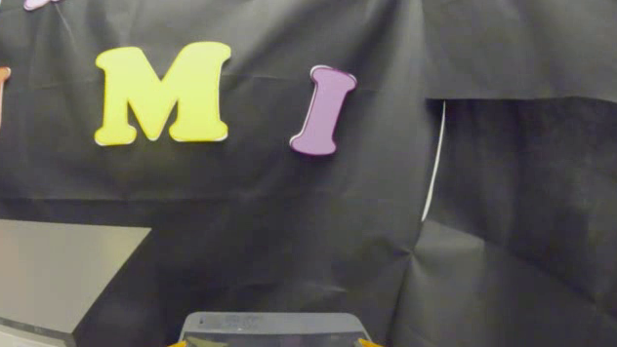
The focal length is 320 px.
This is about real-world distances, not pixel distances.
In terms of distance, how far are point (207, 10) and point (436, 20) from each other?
665 mm

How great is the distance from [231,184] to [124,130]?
326 millimetres

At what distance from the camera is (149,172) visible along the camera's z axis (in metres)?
0.749

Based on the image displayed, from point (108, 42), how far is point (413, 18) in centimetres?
85.9

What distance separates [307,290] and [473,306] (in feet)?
1.650

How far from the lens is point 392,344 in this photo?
87.3cm

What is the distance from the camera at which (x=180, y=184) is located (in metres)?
0.774

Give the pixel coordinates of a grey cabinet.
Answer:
[33, 300]

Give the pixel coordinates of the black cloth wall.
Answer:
(522, 262)

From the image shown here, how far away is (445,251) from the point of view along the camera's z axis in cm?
82.4

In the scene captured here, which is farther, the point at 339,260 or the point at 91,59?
the point at 339,260

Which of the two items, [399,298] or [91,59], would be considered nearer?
[91,59]

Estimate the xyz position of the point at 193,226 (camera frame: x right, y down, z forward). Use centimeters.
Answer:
(-30.5, 15.6, 80.1)

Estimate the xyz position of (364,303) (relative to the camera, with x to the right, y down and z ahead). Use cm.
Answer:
(18.5, 45.8, 91.2)

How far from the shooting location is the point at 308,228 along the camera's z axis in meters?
0.880

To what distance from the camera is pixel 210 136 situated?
768 mm

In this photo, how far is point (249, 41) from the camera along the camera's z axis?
0.745 metres

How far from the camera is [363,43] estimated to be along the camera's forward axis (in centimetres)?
81.5
